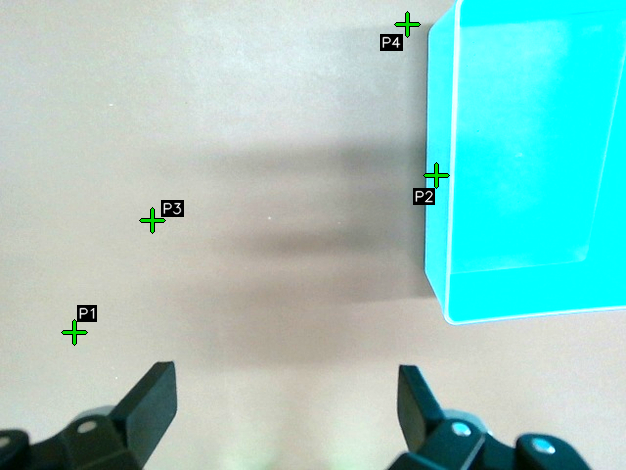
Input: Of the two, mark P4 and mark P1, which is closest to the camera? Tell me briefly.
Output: Mark P4 sits closer.
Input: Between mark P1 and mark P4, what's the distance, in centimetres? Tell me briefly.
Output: Just about 56.5 cm.
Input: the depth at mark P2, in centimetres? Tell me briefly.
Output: Estimated at 41.4 cm.
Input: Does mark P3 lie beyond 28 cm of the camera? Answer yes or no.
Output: yes
